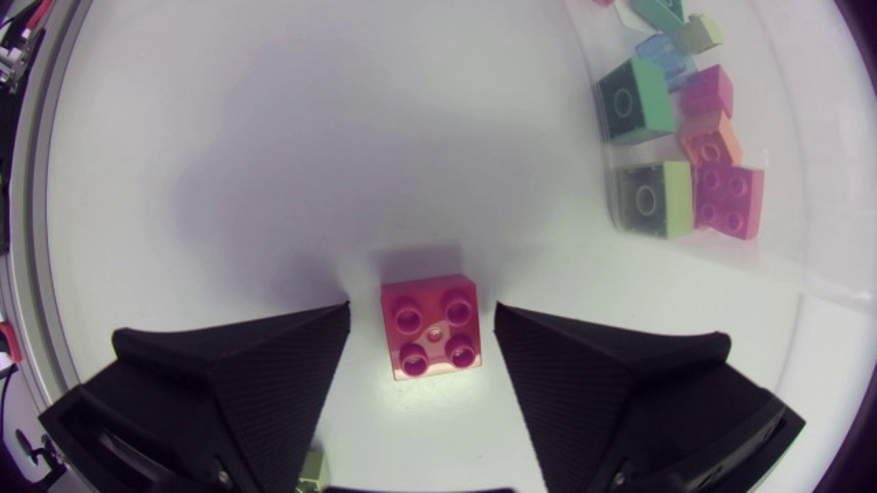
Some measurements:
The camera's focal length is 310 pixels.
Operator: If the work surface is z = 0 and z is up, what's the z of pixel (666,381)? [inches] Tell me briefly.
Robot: Its height is 3.3 in.
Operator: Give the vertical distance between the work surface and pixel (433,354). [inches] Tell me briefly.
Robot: It's 0.8 in up.
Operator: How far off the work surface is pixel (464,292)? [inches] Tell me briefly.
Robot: Its height is 0.8 in.
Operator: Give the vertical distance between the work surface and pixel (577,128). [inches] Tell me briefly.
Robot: Its height is 0.0 in.
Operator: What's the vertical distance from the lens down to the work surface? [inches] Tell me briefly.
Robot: The camera is at 4.5 in.
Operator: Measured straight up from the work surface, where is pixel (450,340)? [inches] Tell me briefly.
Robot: It's 0.8 in up.
